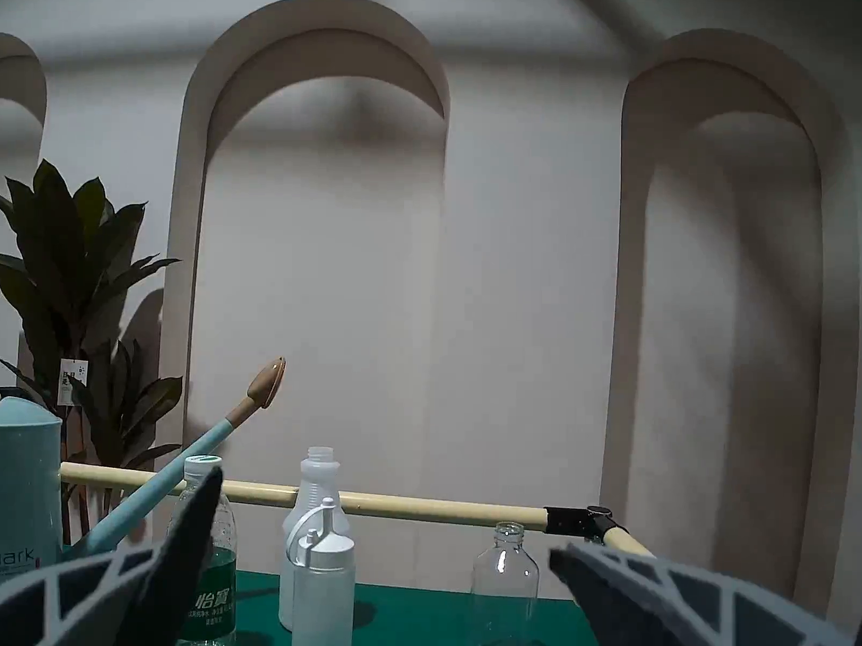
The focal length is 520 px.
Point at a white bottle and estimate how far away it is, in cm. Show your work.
Pixel: (326, 574)
Endpoints: (293, 595), (354, 593)
Apparent size = sqrt((354 - 293)**2 + (595 - 593)**2) = 61 px
True size ~ 5.0 cm
Distance = focal length * true size / apparent size = 520 * 5.0 / 61 = 42.6 cm
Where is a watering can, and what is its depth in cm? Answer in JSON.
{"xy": [0, 455], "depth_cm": 41.8}
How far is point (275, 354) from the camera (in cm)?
168.8
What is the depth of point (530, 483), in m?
1.46
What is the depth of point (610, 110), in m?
1.42
